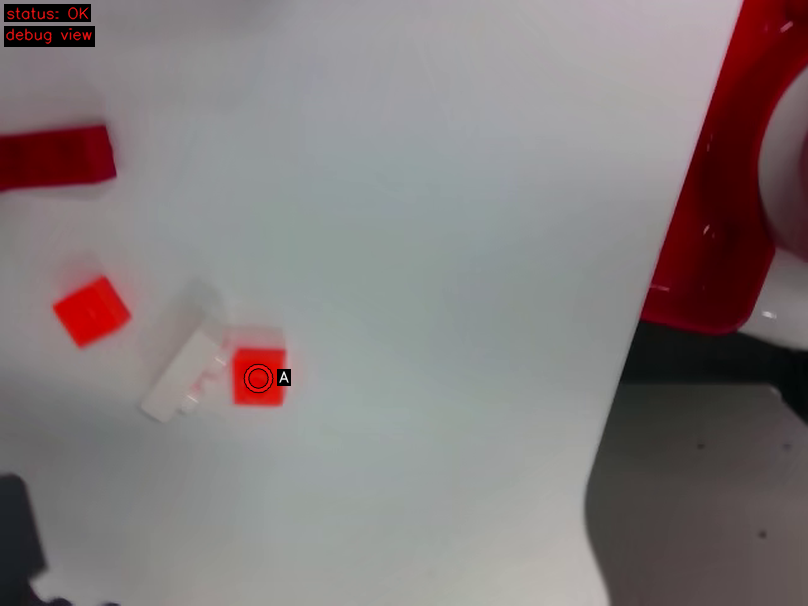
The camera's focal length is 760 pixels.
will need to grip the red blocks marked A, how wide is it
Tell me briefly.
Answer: About 0.016 m, judging by the image.
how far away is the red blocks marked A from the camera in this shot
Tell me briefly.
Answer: Close to 0.234 m.
